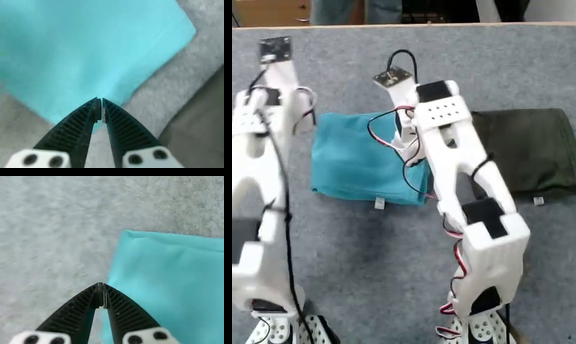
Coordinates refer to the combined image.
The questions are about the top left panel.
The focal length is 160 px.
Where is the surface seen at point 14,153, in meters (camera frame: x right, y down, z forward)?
(-0.130, 0.097, 0.216)

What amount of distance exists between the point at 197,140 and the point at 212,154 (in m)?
0.026

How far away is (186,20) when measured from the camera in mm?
137

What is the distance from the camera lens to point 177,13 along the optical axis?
0.134 m

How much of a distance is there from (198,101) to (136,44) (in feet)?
0.282

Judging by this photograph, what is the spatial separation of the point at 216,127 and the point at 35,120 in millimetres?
202

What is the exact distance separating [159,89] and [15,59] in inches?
5.90

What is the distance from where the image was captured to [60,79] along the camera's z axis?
167 mm

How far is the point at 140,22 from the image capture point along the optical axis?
0.137 m

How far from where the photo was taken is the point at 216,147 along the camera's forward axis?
0.564ft

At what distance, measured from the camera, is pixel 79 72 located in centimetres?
16.2

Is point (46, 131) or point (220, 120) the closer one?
point (220, 120)

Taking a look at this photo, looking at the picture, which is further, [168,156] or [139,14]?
[139,14]

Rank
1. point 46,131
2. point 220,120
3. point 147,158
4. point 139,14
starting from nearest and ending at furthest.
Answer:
point 147,158
point 139,14
point 220,120
point 46,131

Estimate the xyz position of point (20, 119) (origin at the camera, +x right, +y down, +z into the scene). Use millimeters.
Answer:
(-108, 44, 192)

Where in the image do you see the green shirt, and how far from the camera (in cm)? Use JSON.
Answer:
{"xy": [201, 121], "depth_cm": 16.6}

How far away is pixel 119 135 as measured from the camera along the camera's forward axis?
9.3 centimetres

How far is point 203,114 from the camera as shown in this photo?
16.3 centimetres
